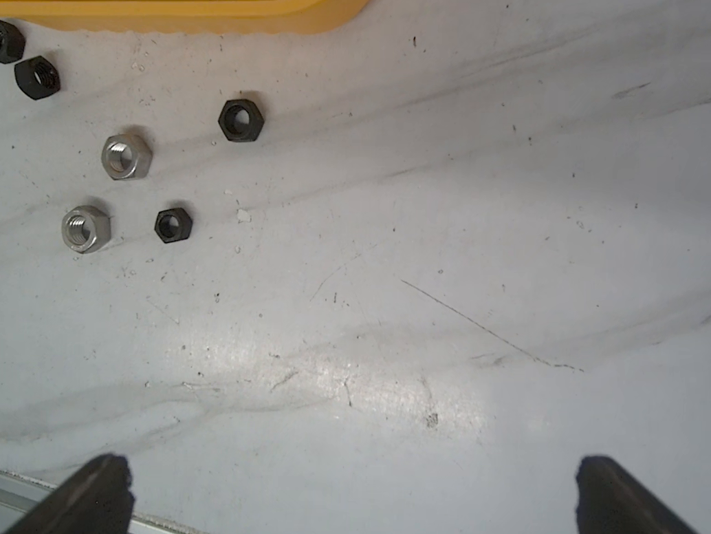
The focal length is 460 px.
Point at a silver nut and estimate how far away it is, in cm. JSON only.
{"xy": [125, 155], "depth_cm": 27.3}
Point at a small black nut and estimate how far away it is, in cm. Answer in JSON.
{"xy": [1, 38], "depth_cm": 28.3}
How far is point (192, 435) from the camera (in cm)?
27.6
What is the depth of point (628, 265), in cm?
22.4
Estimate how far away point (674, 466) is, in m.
0.23
